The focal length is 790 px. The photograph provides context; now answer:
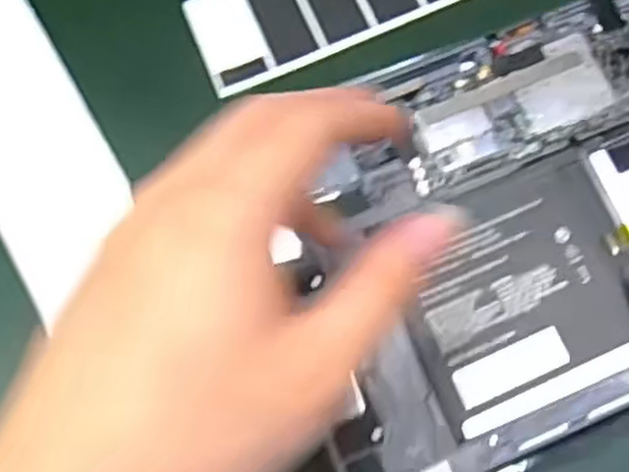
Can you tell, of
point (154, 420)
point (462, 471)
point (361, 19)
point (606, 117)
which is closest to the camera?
point (154, 420)

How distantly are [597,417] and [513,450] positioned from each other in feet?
0.109

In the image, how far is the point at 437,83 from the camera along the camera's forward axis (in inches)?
13.34

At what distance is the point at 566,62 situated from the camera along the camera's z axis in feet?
1.084

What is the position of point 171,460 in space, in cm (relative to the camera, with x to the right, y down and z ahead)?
(-3.2, 5.2, 19.4)

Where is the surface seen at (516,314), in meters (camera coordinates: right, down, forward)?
(0.079, 0.031, 0.301)

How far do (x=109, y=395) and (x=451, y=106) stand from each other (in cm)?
19.8

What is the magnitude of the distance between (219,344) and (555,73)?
0.207 meters

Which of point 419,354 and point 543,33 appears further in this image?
point 543,33

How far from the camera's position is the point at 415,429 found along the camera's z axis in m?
0.297

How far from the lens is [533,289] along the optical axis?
11.91 inches

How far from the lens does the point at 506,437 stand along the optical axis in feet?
0.945

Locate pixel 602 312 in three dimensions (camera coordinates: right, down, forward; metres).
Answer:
(0.112, 0.030, 0.294)

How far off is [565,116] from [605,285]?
76 millimetres

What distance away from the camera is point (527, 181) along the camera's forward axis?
0.319 meters

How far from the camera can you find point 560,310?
29.8 centimetres

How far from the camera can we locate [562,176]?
0.316 metres

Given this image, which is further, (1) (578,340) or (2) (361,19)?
(2) (361,19)

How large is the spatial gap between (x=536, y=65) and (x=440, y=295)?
112 millimetres

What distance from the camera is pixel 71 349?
0.667ft

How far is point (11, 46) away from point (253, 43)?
0.379 ft

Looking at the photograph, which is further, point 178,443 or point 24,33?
point 24,33

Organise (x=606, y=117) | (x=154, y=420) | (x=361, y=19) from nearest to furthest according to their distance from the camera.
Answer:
(x=154, y=420), (x=606, y=117), (x=361, y=19)
